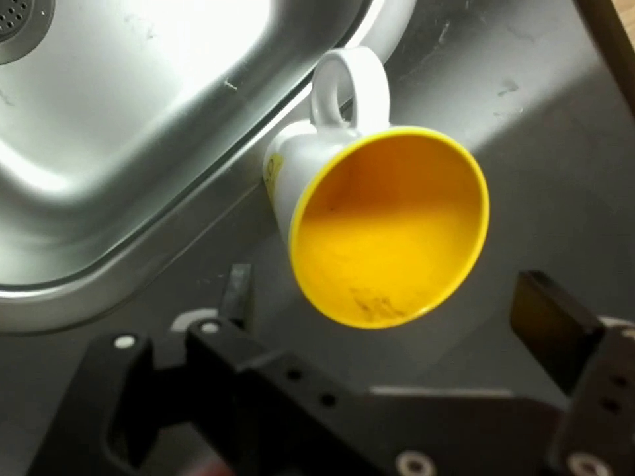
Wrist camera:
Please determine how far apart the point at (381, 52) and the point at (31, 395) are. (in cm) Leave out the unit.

37.3

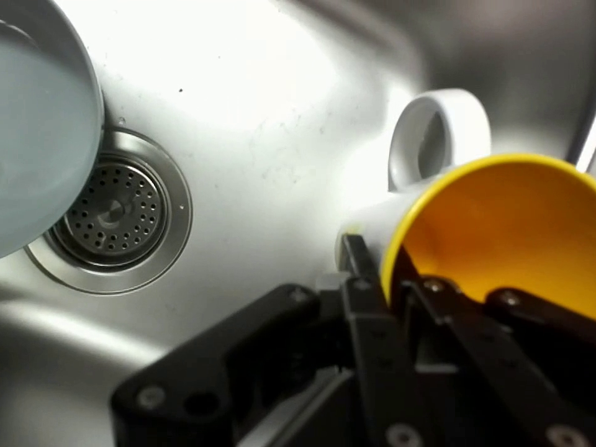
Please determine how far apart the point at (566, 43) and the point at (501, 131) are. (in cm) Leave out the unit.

6.3

